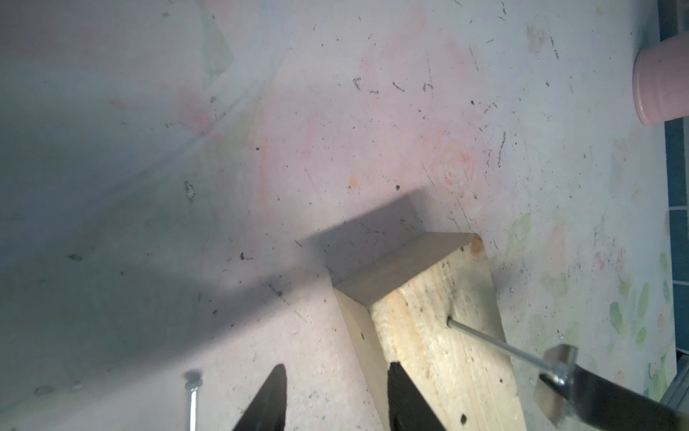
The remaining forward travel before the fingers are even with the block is 0.033 m.
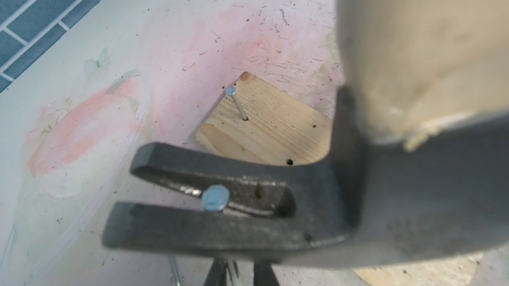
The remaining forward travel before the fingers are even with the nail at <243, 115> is 0.129 m.
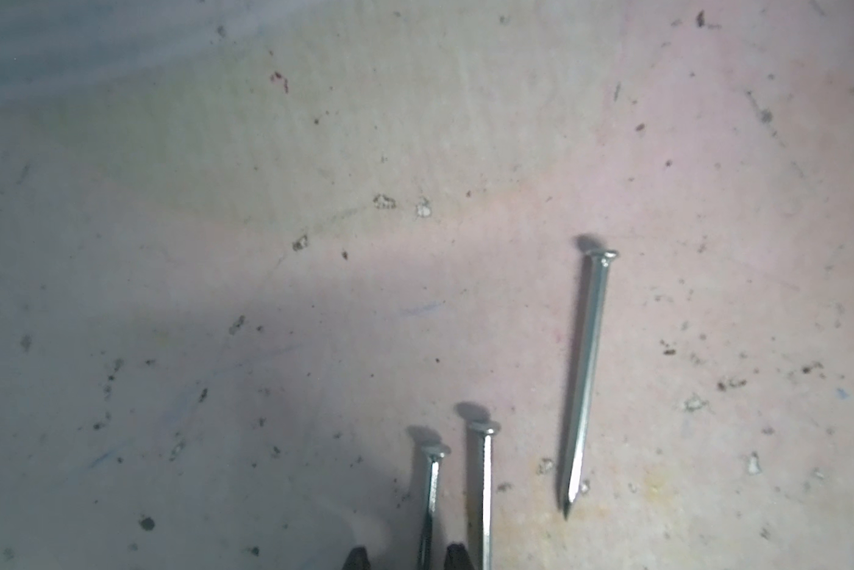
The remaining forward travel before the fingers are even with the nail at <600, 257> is 0.030 m.
